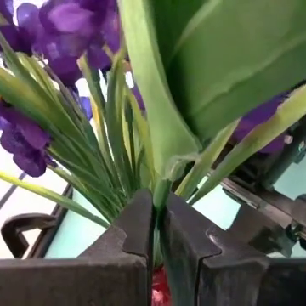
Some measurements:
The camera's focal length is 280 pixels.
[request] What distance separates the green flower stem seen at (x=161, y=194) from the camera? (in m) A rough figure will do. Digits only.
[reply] 0.10
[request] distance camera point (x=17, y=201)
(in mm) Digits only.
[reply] 2171
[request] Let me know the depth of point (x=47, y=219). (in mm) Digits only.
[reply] 441
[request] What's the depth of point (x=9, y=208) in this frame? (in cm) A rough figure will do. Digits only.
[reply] 211
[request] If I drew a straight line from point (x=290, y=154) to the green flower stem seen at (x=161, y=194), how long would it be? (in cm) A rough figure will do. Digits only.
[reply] 16
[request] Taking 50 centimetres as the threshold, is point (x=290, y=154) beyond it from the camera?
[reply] no
